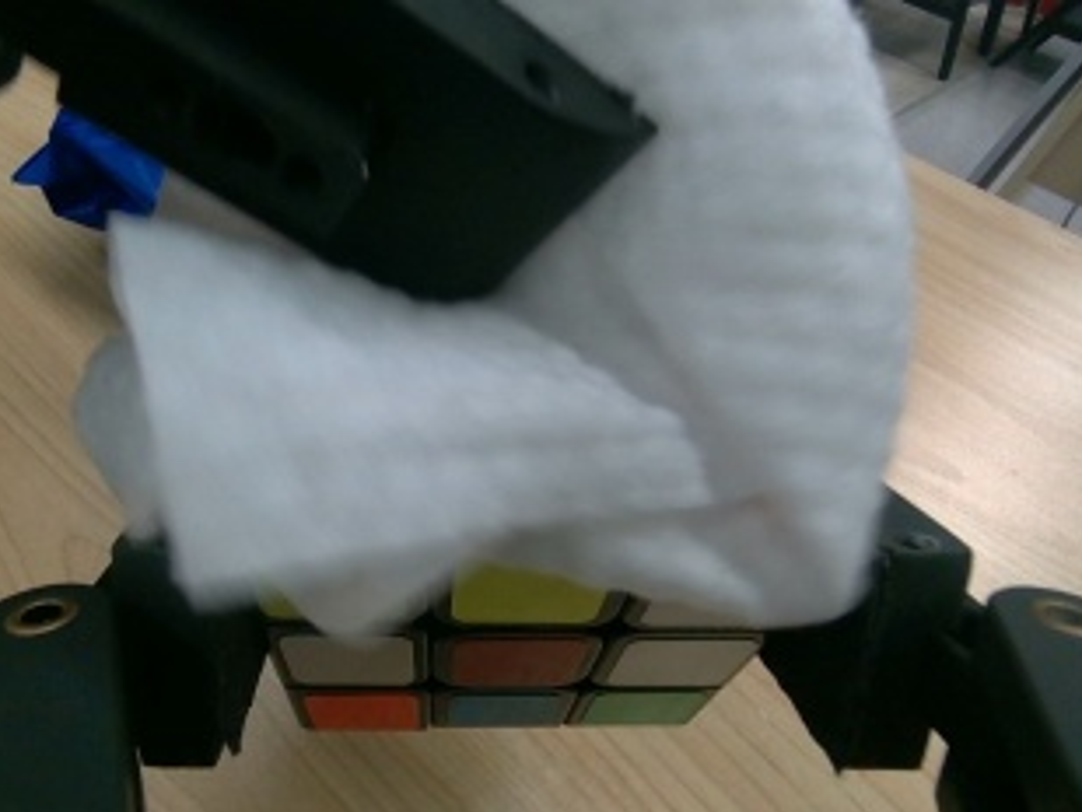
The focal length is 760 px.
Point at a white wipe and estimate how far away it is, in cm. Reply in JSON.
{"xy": [618, 428], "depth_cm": 6.6}
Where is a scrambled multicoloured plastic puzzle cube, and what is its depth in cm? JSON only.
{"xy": [537, 652], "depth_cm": 9.9}
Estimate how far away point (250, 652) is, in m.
0.095
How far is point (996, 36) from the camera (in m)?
3.065
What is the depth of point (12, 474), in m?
0.189
